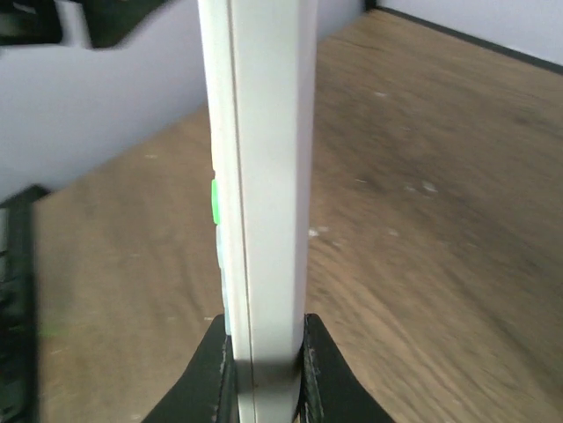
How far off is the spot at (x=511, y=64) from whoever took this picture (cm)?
45.9cm
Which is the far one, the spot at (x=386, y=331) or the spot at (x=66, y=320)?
the spot at (x=66, y=320)
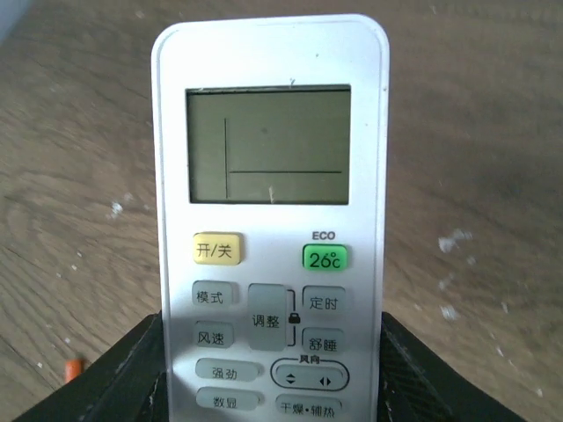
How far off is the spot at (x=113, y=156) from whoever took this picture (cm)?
33.7cm
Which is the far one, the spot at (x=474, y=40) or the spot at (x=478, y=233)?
the spot at (x=474, y=40)
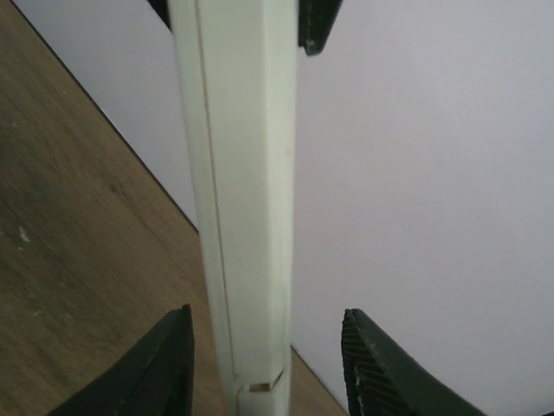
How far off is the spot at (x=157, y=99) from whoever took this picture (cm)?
52.1cm
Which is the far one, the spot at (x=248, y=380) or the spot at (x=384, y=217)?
the spot at (x=384, y=217)
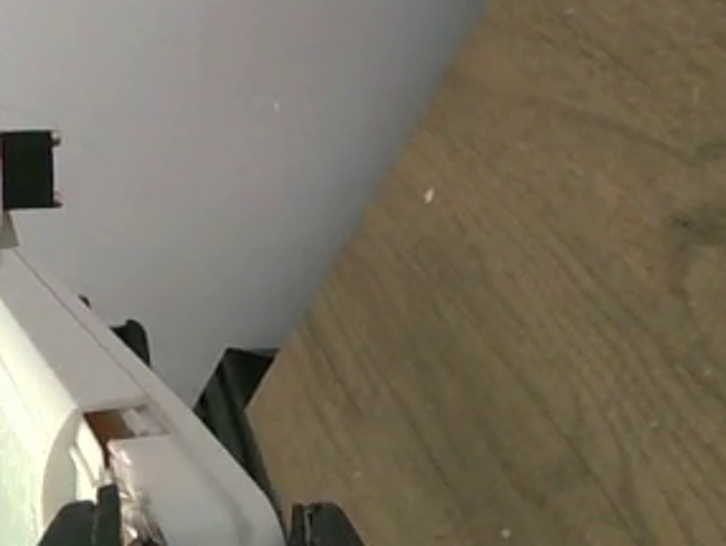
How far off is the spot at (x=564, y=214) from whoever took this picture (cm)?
45.9cm
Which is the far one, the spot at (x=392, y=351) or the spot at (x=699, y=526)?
the spot at (x=392, y=351)
